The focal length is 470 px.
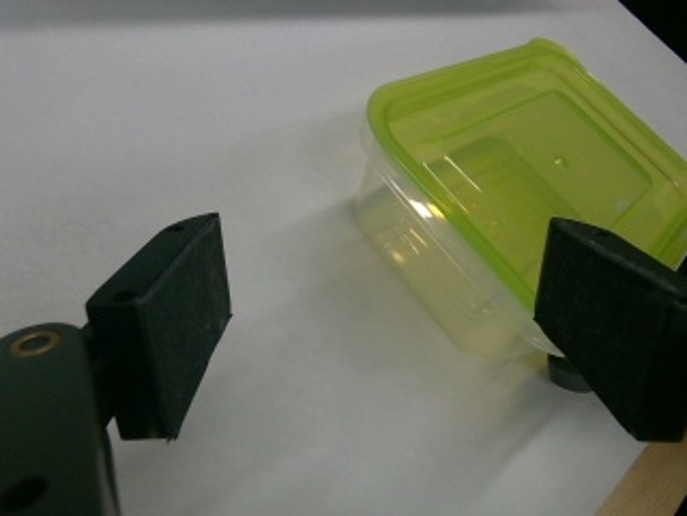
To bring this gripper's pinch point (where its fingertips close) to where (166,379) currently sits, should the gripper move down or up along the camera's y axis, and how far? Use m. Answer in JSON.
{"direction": "down", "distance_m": 0.024}

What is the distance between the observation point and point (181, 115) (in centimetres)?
18.7

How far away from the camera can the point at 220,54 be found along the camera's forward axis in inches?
8.48

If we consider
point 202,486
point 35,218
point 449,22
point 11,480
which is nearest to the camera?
point 11,480

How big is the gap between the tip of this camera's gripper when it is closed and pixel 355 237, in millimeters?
79

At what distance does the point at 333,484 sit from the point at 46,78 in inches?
6.85

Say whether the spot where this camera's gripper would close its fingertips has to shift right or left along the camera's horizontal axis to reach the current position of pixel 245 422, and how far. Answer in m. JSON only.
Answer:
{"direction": "left", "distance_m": 0.035}

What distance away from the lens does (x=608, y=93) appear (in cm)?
21.7

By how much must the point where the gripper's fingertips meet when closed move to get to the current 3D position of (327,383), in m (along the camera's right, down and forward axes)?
(-0.012, 0.045, 0.042)

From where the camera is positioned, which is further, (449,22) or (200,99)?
(449,22)

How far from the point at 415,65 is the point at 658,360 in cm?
23.7

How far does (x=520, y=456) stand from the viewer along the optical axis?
161mm

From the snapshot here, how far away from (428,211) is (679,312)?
79mm

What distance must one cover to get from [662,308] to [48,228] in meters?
0.158

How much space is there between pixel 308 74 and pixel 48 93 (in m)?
0.113

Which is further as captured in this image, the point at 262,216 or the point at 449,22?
the point at 449,22

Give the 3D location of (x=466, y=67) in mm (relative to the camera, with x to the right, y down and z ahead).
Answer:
(50, -78, 189)

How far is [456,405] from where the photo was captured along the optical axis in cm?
16.3

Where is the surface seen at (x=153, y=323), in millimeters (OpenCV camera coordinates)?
(-29, 10, 71)

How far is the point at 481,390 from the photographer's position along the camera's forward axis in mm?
170

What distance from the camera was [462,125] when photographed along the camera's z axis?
0.183 metres

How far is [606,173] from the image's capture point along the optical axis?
7.85 inches

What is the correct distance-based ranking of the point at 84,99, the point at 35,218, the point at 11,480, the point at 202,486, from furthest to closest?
1. the point at 84,99
2. the point at 35,218
3. the point at 202,486
4. the point at 11,480

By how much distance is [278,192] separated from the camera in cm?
18.5

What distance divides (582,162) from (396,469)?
0.150 metres

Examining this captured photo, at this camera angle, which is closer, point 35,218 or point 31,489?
point 31,489

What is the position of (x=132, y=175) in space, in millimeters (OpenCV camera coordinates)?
(-74, -29, 164)
